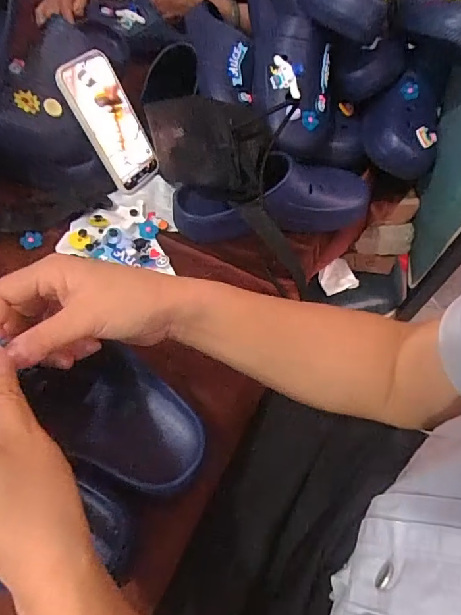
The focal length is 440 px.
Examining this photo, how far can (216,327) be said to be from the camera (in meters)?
0.33

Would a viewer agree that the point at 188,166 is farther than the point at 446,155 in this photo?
No

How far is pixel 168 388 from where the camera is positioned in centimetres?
39.7

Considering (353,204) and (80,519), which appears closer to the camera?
(80,519)

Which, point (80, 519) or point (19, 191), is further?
point (19, 191)

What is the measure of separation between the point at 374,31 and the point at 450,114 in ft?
0.57

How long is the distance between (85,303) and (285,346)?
0.514 ft

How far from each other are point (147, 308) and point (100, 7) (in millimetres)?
791

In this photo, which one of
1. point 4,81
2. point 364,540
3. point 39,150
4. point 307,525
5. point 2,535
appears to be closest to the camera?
point 2,535

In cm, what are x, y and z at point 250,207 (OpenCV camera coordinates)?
(2.4, -12.1, 53.1)

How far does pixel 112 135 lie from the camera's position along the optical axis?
22.86 inches

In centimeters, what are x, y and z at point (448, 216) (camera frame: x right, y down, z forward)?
(32.1, -13.4, 64.8)

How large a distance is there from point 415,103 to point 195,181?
1.138 feet

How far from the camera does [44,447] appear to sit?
0.24 metres

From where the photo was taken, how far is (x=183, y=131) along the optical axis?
54.8 centimetres

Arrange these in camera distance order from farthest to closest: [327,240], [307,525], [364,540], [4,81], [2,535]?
[327,240] > [4,81] > [307,525] > [364,540] > [2,535]

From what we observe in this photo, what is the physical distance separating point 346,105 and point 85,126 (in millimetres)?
389

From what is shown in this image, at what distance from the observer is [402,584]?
22.6cm

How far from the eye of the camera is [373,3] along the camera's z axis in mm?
540

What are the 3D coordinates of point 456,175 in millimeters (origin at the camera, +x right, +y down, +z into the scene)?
(323, -189, 631)

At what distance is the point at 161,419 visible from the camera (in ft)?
1.30

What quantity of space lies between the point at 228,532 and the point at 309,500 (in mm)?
86

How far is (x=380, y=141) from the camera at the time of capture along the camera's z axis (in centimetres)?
66.2
